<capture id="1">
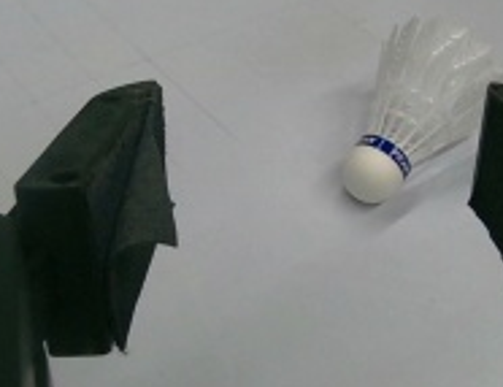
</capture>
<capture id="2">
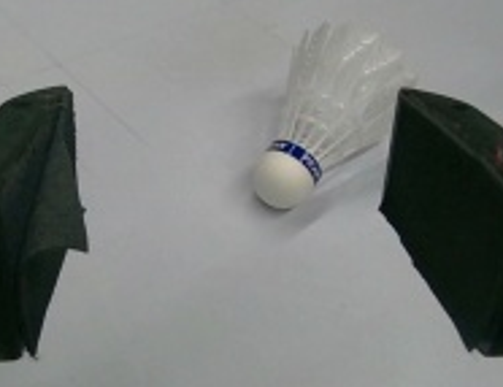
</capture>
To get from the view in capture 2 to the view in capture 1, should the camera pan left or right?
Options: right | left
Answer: left
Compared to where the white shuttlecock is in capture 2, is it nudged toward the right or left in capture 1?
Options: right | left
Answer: right
